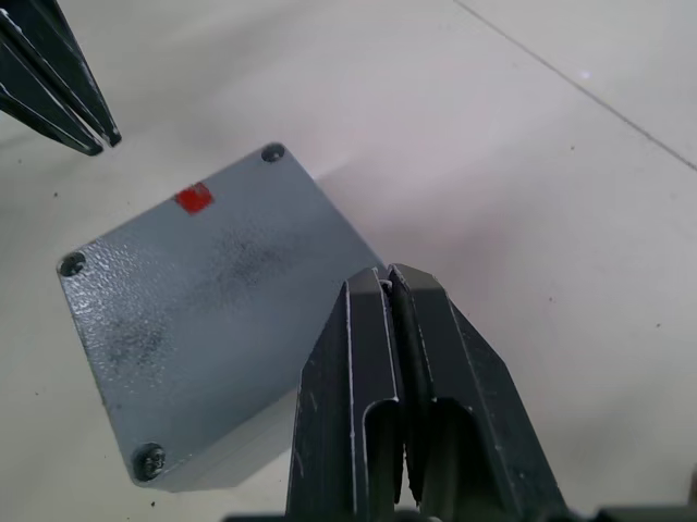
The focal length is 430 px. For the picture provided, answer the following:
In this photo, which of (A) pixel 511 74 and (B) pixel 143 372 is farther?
(A) pixel 511 74

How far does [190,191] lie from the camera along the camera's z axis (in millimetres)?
133

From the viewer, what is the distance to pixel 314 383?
0.064 meters

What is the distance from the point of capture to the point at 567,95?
0.692 ft

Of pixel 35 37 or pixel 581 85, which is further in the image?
pixel 581 85

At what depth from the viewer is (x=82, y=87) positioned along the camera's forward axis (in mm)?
116

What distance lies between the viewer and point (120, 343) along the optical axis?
0.361 feet

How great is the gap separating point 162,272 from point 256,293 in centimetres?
2.9

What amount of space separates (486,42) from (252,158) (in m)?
0.172

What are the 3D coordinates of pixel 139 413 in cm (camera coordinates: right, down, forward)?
(-4.9, 3.7, 10.0)

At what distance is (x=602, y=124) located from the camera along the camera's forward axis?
199 mm

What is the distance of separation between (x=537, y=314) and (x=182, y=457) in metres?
0.125

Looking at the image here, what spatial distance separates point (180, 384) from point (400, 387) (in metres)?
0.065

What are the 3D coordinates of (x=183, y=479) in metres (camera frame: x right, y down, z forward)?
(-0.040, 0.054, 0.103)

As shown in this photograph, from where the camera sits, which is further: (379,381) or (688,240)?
(688,240)

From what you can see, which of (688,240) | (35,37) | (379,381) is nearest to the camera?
(379,381)

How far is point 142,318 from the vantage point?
113 mm

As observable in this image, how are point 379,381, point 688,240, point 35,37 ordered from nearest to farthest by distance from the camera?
point 379,381, point 35,37, point 688,240

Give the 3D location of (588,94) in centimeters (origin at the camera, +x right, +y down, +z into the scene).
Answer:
(12.0, -8.2, 21.1)

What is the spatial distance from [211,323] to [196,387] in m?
0.016

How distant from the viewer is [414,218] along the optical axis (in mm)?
184

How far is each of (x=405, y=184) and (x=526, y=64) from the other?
0.103m

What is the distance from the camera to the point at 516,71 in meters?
0.223
